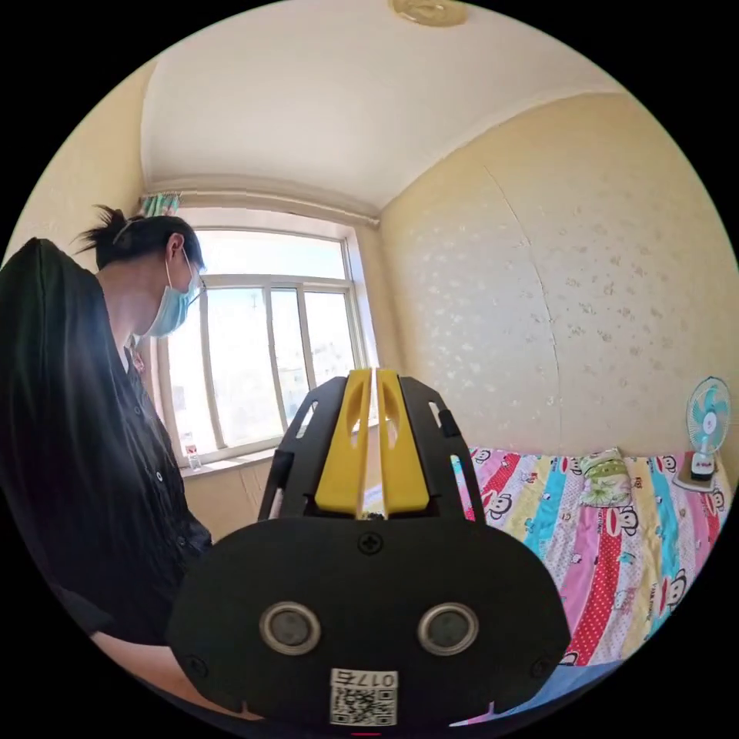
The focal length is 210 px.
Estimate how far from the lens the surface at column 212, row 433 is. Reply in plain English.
Looking through the camera, the surface at column 212, row 433 is about 4.4 ft away.
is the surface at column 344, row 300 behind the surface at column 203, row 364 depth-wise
Yep.
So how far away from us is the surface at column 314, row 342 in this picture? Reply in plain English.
From the lens, the surface at column 314, row 342 is about 6.4 ft away.
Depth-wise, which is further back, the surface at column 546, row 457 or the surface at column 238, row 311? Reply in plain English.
Measured from the camera, the farther of the surface at column 546, row 457 and the surface at column 238, row 311 is the surface at column 238, row 311.
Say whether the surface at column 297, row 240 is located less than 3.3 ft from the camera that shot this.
Nope.
